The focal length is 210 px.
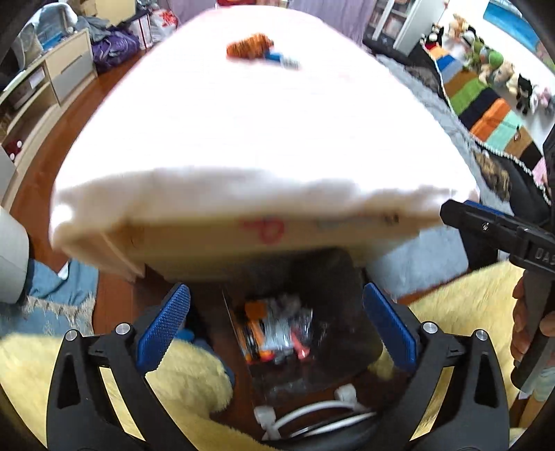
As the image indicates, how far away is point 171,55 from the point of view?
23.2 centimetres

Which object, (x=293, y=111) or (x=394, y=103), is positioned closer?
(x=293, y=111)

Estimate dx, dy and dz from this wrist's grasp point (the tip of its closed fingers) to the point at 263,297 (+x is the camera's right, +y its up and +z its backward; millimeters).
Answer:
(-32, -128, -322)

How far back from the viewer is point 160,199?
13.8 cm

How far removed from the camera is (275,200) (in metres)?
0.16

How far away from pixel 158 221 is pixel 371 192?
0.18 m

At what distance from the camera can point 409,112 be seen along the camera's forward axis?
265 mm

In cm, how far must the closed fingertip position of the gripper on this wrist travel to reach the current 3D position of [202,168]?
9.1

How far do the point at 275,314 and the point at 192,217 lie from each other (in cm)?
34.6

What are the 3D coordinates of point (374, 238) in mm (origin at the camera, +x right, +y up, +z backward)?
(161, -25, -332)

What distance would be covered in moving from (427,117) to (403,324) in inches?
15.18

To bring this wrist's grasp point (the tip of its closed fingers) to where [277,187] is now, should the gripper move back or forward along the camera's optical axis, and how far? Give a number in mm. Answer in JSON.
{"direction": "forward", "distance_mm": 23}

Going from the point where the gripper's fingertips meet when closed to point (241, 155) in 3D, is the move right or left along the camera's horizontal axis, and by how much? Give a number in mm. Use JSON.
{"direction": "left", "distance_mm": 26}

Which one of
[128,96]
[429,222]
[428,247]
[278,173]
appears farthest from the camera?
[428,247]

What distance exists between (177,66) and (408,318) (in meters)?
0.35

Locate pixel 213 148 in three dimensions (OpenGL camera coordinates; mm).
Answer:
(-47, 56, -147)

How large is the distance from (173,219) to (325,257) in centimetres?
23.2

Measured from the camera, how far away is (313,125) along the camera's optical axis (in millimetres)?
185

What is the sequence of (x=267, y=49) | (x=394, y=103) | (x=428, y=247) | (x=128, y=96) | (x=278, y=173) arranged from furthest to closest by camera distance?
(x=428, y=247) → (x=394, y=103) → (x=267, y=49) → (x=128, y=96) → (x=278, y=173)

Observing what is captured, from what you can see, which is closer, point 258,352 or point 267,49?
point 267,49

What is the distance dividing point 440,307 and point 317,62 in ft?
1.54

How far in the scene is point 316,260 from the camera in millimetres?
332

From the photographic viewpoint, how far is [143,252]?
0.855 feet

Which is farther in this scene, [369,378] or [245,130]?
[369,378]

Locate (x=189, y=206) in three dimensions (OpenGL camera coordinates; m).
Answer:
(-0.064, 0.013, -0.145)

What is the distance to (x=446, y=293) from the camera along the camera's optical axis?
28.8 cm

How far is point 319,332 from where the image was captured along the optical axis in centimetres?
41.1
